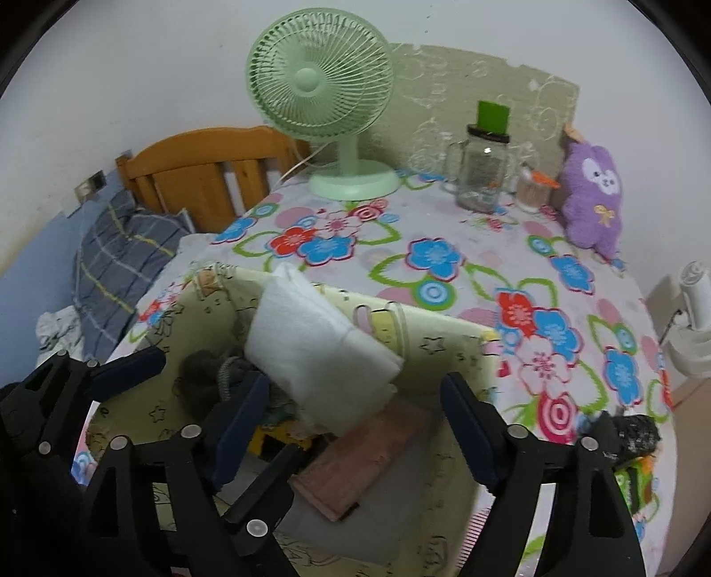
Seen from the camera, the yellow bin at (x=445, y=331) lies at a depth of 14.1 cm.
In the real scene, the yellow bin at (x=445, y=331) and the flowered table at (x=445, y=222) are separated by 29.6 cm, point to point.
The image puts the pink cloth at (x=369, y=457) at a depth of 16.2 cm.
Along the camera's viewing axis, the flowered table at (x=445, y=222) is 38.7 cm out.
